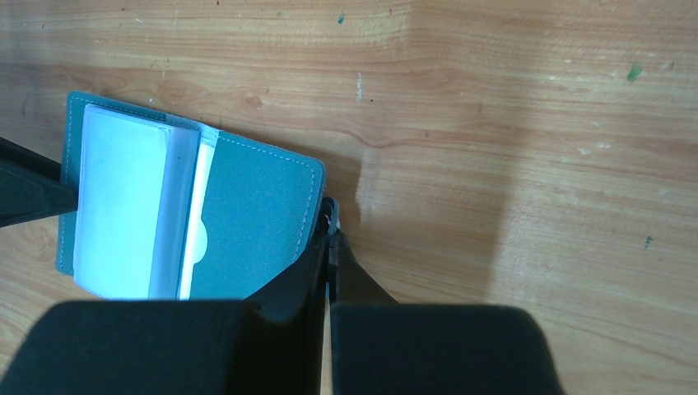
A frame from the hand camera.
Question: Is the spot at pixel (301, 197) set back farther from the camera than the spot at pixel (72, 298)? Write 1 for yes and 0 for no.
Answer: 0

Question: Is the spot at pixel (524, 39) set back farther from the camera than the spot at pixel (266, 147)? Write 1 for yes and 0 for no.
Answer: 0

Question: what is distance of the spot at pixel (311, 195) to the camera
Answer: About 14.4cm

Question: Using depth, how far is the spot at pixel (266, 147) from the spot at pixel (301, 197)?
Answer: About 2.7cm

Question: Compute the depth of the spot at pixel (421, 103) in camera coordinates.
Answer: About 13.5cm

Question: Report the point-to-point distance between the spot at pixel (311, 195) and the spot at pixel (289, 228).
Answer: About 1.8cm

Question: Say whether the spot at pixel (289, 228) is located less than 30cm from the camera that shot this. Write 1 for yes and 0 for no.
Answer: 1

